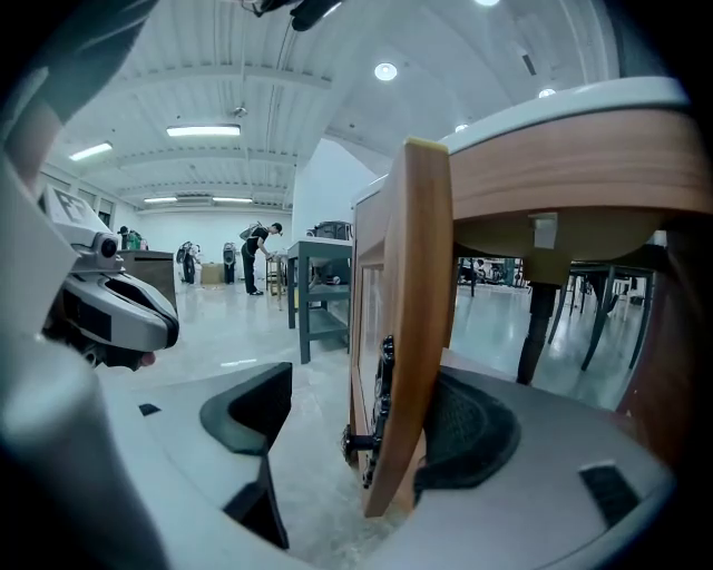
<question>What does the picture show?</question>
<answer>A gripper's jaws are around the edge of a wooden door-like panel with a dark ornate handle, beside a white-topped wooden cabinet in a bright workshop with people in the background.</answer>
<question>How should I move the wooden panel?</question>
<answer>Hold its edge and swing it gently.</answer>
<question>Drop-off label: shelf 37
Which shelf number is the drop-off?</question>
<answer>The drop-off is shelf 37.</answer>
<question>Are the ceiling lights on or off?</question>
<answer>The ceiling lights are on.</answer>
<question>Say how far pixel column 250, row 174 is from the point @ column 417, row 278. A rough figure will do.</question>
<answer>4.95 metres</answer>
